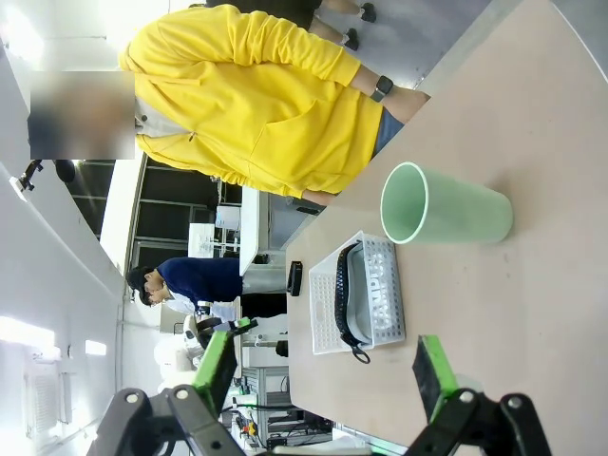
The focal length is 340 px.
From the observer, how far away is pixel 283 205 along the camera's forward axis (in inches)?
112.00

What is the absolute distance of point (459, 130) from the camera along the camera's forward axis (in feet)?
1.576

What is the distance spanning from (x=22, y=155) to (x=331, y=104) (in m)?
2.667

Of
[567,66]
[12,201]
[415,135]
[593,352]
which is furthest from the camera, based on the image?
[12,201]

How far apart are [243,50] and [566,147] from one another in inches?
25.48

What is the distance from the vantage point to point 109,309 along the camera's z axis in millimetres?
4418

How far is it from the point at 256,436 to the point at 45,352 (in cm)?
195.6

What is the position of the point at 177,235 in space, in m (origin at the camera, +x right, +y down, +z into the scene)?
(-2.172, -0.013, 5.604)

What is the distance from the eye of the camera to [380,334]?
0.556 m

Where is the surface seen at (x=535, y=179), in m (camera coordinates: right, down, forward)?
(0.277, -0.068, 0.347)

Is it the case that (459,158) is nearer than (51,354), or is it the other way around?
(459,158)

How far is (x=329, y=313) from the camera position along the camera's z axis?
32.58 inches

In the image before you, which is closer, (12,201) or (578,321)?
(578,321)

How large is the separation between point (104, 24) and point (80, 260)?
2.553 metres

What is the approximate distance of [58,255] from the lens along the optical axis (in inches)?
109.49

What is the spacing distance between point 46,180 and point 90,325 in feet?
6.314

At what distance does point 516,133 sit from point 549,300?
0.213 m

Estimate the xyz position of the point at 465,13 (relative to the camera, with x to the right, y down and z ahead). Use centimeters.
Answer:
(79.9, -110.7, 133.8)

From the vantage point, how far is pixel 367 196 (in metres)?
0.752

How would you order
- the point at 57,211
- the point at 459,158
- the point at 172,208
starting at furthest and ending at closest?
the point at 172,208 > the point at 57,211 > the point at 459,158

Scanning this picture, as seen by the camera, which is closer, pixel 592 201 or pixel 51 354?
pixel 592 201

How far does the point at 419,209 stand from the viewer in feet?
1.321

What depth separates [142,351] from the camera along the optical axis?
5050mm
